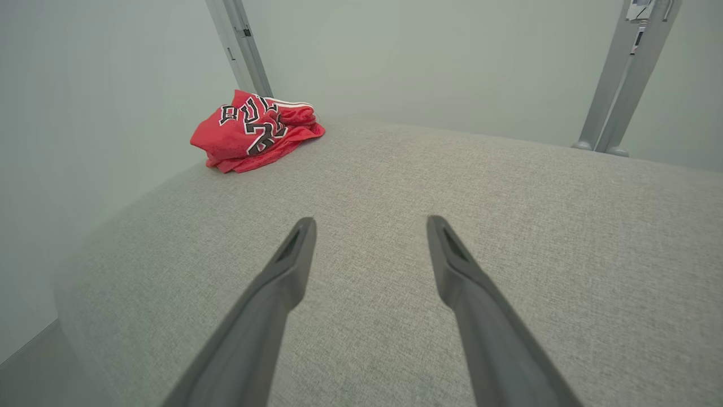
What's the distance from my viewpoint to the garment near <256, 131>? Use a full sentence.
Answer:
The camera is separated from the garment near <256, 131> by 40.2 cm.
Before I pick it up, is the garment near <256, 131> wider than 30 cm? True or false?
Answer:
false
